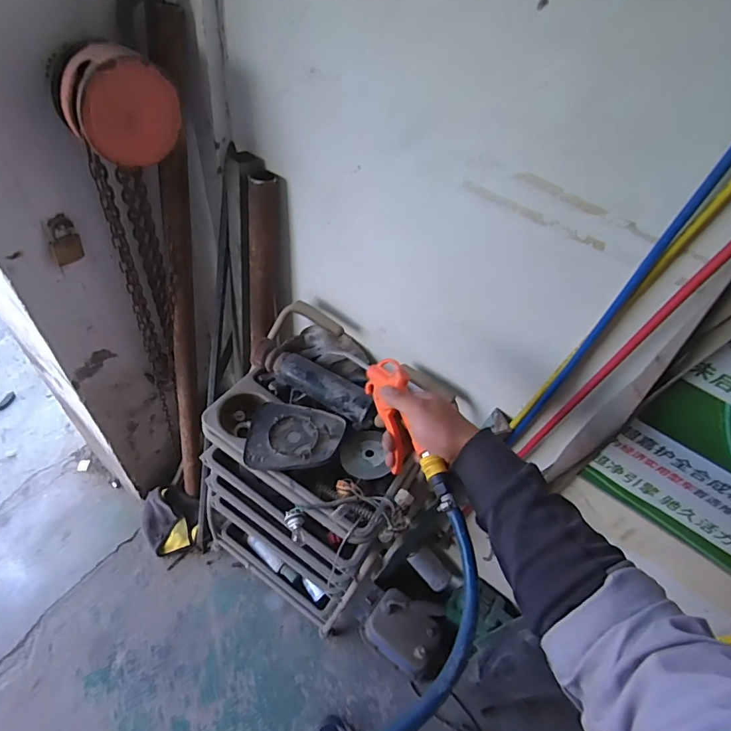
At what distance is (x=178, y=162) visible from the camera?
2.311 ft

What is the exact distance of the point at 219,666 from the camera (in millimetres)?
1192

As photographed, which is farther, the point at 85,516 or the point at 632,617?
the point at 85,516

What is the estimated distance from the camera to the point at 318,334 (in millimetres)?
891

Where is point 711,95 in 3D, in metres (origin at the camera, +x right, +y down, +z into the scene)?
(0.312, -0.245, 0.398)

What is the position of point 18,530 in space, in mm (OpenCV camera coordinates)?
(-1033, 486, 1320)

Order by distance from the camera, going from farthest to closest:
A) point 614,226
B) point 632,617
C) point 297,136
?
point 297,136 > point 614,226 > point 632,617

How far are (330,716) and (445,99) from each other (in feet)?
4.45

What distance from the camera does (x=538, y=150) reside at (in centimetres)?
49.3

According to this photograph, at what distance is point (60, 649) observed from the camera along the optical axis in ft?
3.83

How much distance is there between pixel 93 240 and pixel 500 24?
2.315 feet

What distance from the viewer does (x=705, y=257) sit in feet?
1.48

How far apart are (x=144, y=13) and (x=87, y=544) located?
1340 mm

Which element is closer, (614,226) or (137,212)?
(614,226)

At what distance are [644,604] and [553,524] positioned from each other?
8.5 centimetres

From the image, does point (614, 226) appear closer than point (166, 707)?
Yes

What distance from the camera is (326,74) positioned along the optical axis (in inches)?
23.01

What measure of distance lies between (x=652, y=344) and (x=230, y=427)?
26.90 inches

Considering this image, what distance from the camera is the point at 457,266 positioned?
66.4cm

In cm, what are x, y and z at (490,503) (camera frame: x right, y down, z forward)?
(12.4, 13.6, 44.7)

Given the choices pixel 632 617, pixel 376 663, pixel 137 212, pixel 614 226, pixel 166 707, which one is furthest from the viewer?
pixel 376 663

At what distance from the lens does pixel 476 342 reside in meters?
0.72

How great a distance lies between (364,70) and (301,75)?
106 mm
